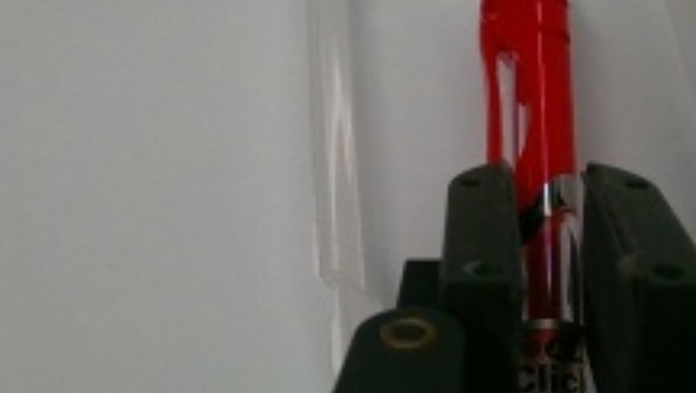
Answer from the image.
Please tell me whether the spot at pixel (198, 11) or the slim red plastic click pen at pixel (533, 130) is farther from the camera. The spot at pixel (198, 11) is the more distant one.
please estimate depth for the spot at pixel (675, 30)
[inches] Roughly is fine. Estimated at 5 in.
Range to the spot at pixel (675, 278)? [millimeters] 68 mm or so.
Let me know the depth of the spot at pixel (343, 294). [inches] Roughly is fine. 5 in from the camera.
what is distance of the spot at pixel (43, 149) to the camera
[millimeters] It's about 166 mm away.
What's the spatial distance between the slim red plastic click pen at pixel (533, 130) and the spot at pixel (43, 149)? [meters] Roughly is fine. About 0.12 m, straight-line.
